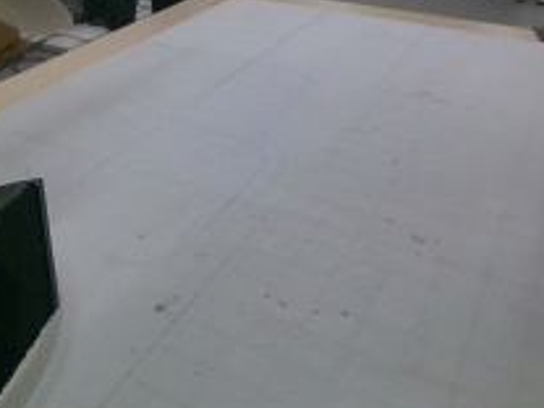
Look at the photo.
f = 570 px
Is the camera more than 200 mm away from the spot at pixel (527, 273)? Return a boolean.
true
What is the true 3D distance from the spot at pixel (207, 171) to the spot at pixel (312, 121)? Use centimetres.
about 11.1 cm
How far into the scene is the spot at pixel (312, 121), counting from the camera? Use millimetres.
about 456 mm
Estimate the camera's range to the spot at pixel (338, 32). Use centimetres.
about 66.0 cm
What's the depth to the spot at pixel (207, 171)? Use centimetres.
about 38.7 cm
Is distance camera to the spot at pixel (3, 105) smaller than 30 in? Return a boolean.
true
